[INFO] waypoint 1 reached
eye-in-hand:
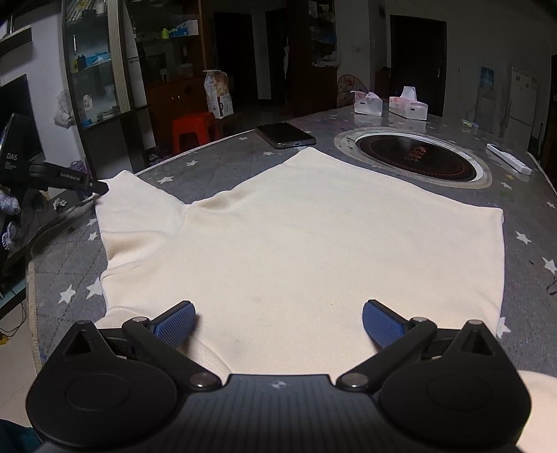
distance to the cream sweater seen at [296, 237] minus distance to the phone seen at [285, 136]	-23.5 cm
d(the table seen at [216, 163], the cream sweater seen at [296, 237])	23.5 cm
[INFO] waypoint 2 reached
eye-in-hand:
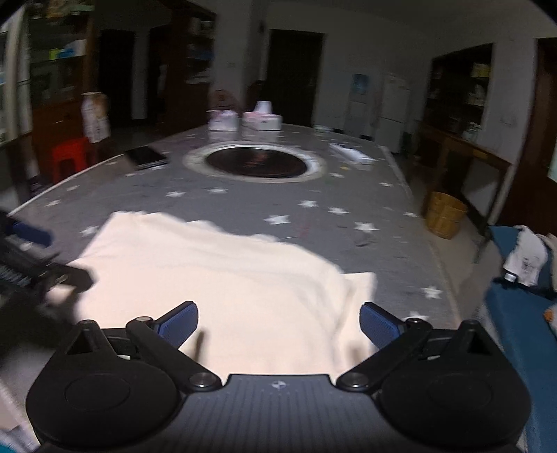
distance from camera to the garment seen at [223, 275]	21.3 cm
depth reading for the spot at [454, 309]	22.9 cm
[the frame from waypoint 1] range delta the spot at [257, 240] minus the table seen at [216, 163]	-17.1 cm
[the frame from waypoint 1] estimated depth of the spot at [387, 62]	354.8 cm
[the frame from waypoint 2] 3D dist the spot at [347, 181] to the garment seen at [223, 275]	38.1 cm
